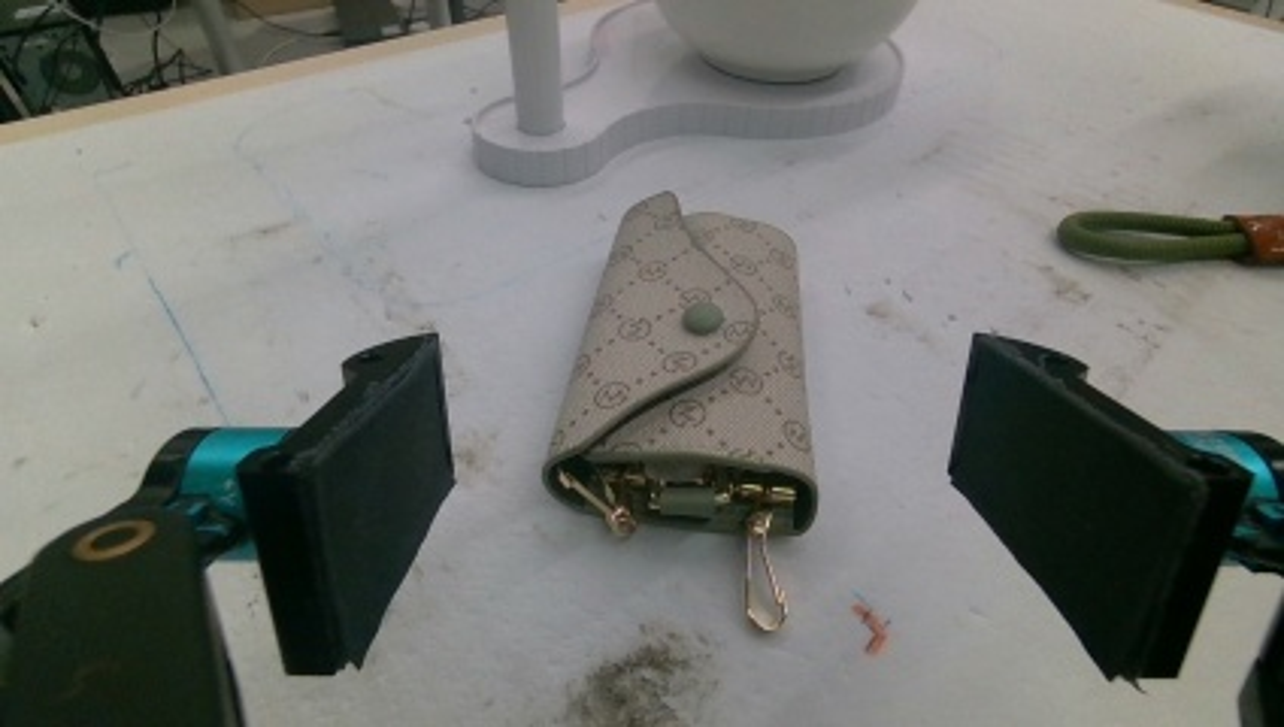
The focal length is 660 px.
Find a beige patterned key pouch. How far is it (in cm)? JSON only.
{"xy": [679, 449], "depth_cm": 14.9}
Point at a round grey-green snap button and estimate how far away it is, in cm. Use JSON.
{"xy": [701, 316], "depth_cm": 17.1}
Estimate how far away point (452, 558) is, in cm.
15.6
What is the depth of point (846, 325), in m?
0.219
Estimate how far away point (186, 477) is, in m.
0.075
